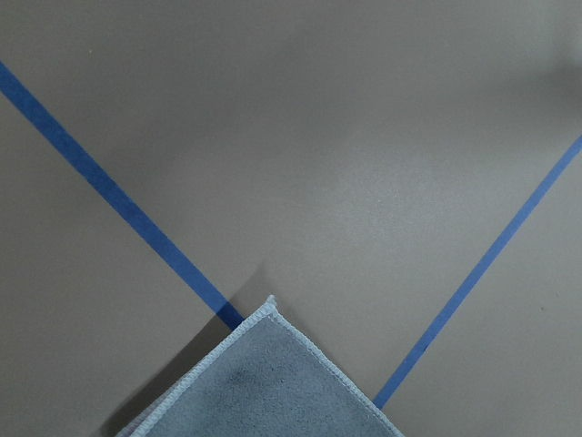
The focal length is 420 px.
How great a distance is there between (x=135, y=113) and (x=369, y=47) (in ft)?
0.54

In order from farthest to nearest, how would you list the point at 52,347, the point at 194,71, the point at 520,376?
the point at 520,376, the point at 194,71, the point at 52,347

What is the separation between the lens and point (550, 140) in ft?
1.18

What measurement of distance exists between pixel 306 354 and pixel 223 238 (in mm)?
93

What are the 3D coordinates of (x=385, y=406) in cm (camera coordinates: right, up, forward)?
(6.6, -13.0, 29.5)

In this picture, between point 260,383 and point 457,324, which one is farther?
point 457,324

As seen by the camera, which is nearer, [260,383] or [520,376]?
[260,383]

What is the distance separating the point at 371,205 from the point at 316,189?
0.04 metres

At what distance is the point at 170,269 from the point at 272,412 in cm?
11.0

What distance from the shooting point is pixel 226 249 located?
25.4 centimetres

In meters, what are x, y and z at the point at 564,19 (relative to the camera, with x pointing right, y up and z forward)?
(0.239, 0.175, 0.366)

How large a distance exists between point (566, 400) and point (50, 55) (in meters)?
0.46

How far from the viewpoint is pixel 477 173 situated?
32.8cm

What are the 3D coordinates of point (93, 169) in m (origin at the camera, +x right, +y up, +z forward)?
(-0.106, 0.027, 0.227)

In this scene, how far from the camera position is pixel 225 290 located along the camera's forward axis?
10.00 inches

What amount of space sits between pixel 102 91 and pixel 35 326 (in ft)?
0.42

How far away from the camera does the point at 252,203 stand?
0.853 feet

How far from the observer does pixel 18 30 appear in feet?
0.70

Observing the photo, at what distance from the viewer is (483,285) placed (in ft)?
1.08

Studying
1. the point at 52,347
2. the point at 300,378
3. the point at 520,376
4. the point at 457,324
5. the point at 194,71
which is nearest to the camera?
the point at 52,347

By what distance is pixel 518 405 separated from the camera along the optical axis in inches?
13.53

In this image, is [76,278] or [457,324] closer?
[76,278]

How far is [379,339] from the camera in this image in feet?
0.96
